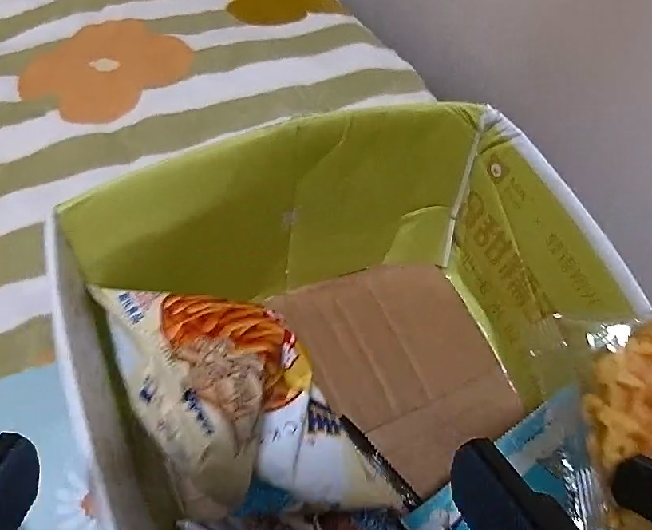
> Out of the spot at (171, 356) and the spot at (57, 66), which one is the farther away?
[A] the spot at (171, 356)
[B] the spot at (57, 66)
[B]
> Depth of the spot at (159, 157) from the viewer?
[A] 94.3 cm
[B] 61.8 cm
[B]
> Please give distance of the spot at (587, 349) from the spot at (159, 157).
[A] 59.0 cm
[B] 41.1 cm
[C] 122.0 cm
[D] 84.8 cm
[A]
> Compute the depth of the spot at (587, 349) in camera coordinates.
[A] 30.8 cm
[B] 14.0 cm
[B]
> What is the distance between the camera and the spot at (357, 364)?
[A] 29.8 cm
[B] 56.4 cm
[A]
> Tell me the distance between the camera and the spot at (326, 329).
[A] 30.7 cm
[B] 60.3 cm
[A]
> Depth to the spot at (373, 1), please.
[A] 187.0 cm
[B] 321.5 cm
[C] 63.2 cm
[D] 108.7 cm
[D]
